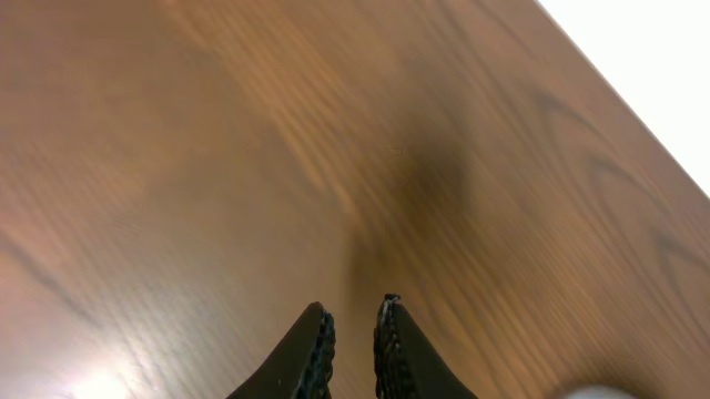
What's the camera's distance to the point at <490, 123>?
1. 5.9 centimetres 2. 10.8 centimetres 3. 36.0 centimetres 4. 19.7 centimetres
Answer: 3
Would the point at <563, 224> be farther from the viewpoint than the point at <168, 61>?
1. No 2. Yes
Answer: 2
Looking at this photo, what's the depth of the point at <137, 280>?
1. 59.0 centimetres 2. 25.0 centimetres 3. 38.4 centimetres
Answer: 2
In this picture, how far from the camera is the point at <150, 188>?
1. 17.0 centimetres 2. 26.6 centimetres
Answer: 2
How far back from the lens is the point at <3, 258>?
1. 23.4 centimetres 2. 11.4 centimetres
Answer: 1
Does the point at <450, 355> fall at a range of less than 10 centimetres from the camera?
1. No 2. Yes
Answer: 1
